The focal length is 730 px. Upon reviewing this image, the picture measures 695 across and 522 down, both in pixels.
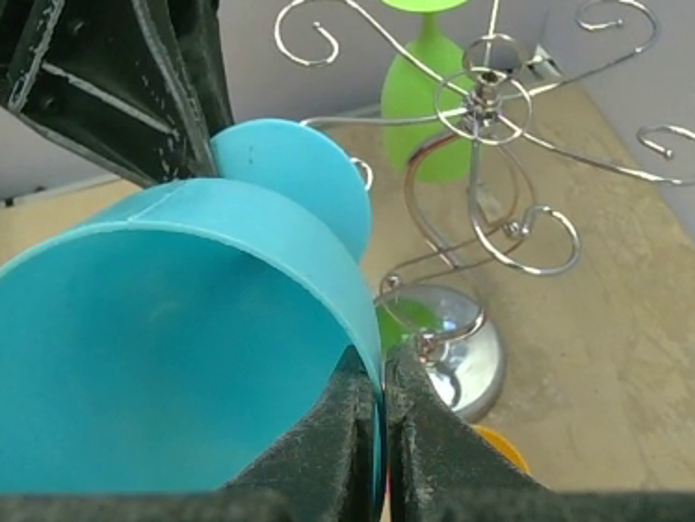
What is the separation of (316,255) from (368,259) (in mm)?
601

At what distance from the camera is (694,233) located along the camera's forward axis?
2.501 ft

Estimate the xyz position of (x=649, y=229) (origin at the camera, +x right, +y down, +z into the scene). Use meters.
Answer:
(0.324, -0.034, 0.766)

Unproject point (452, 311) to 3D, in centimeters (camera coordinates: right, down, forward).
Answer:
(10.0, 4.8, 68.9)

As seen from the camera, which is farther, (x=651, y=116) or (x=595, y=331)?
(x=651, y=116)

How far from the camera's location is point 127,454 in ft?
0.539

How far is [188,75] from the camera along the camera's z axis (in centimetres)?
26.5

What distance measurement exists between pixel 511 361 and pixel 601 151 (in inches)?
11.89

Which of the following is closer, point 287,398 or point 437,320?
point 287,398

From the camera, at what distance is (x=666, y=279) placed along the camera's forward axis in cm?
73.0

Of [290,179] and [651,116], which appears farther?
[651,116]

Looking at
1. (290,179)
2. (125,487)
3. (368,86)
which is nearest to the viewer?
(125,487)

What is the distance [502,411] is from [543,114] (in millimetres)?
388

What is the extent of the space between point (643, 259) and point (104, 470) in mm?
690

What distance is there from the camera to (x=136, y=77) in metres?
0.264

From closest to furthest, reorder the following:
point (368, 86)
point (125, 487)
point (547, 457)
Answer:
point (125, 487) → point (547, 457) → point (368, 86)

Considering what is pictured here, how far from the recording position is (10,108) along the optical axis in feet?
0.872

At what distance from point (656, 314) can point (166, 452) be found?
640 millimetres

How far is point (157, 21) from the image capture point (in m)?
0.254

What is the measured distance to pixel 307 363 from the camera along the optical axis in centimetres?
18.0

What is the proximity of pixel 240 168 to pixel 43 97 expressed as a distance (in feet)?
0.242

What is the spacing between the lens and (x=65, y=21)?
256 millimetres

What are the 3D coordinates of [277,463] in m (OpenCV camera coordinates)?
(-0.008, 0.024, 0.088)
